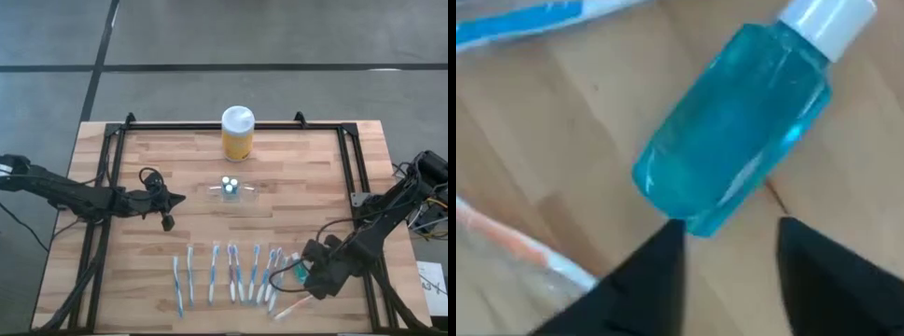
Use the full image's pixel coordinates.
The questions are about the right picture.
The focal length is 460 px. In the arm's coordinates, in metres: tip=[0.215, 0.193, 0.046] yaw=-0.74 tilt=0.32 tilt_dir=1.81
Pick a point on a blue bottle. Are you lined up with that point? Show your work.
Blue bottle: at (739, 127)
Where the gripper would land: (768, 188)
Error right in the picture ≈ -0.007 m
Error up in the picture ≈ 0.024 m
Picture right, in the arm's axes = (cos(yaw), sin(yaw)) = (cos(-0.74), sin(-0.74)) = (0.738, -0.674)
Picture up, in the arm's axes = (-sin(yaw), cos(yaw)) = (0.674, 0.738)
Move = error right × picture right + error up × picture up = -0.007 × (0.738, -0.674) + 0.024 × (0.674, 0.738) = (0.011, 0.022) m
New position = tip + move = (0.215, 0.193) + (0.011, 0.022) = (0.226, 0.215) m
Length of the move = √(0.011² + 0.022²) = 0.025 m
Lined up (within 0.02 m)? 0.025 ≥ 0.02, so no
